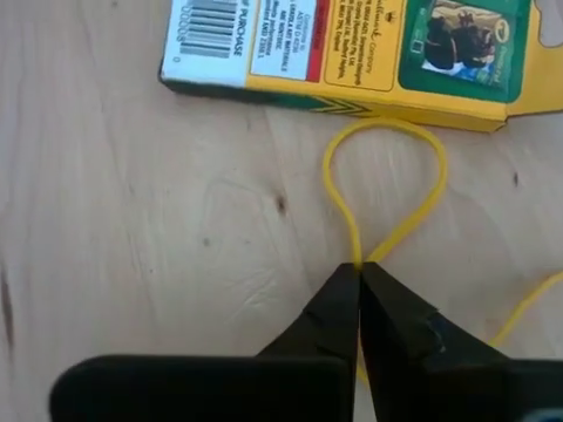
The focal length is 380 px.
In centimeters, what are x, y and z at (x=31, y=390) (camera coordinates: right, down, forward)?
(-7.1, 5.1, 11.4)

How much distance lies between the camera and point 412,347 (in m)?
0.060

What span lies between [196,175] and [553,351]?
11.0cm

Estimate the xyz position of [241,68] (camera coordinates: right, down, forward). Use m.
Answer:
(-0.010, -0.036, 0.099)

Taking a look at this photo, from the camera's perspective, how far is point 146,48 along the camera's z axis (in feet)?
0.374

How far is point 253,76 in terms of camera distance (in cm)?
9.8

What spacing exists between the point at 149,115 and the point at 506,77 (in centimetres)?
9.7

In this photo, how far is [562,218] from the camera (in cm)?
9.7

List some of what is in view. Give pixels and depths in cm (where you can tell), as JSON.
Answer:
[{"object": "counter", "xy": [117, 235], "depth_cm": 11.3}, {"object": "yellow-green crayon box", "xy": [387, 53], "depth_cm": 9.4}, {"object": "yellow rubber band", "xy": [393, 192]}]

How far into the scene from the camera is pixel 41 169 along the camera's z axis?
0.117 meters

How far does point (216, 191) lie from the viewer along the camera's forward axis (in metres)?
0.109

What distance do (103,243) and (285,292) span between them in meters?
0.054

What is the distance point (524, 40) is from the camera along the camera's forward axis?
8.9 centimetres

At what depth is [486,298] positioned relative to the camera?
99 mm

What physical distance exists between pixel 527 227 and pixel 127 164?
0.114 metres
